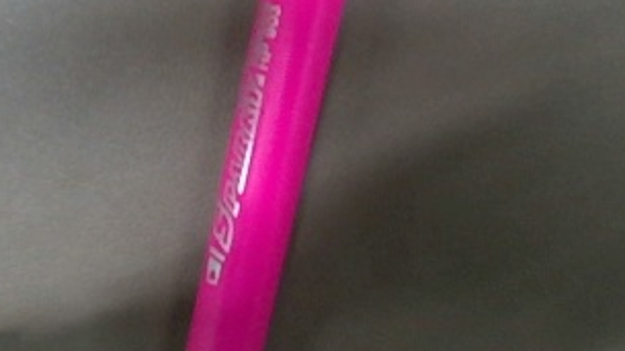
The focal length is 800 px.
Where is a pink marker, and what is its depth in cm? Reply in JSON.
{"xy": [255, 208], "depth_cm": 14.4}
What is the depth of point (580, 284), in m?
0.169
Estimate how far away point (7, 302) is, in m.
0.162
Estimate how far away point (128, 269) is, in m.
0.162
